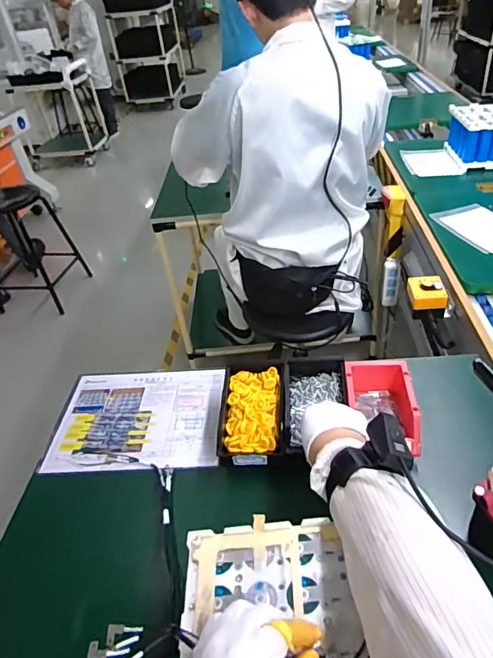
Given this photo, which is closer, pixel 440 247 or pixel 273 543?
pixel 273 543

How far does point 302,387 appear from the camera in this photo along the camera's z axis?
0.793m

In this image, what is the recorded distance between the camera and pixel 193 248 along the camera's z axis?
2.266 metres

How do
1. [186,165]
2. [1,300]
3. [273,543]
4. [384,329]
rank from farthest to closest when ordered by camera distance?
[1,300] > [384,329] > [186,165] > [273,543]

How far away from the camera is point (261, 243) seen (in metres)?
1.082

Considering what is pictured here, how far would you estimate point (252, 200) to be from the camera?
1.015 m

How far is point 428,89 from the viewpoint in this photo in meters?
2.372

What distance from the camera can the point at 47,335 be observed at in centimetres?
247.1

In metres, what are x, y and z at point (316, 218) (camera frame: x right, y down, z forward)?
(0.180, -0.284, 1.092)

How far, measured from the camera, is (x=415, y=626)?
0.319 metres

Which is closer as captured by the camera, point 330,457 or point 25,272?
point 330,457

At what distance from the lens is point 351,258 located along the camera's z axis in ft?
4.008

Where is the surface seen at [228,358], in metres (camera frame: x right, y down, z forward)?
(-0.066, 0.109, 1.795)

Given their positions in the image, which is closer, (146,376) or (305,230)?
(146,376)

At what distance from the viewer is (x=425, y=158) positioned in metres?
1.476

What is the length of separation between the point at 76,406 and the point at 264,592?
21.54 inches

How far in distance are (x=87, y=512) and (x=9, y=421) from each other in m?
1.908

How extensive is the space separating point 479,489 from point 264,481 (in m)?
0.300

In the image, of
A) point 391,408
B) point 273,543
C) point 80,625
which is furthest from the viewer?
point 391,408

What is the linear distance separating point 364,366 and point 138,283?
1864mm

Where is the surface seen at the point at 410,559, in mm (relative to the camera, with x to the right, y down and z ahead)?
(133, 182, 364)

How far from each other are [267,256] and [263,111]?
0.365 m

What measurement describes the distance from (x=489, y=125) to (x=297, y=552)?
1363 millimetres
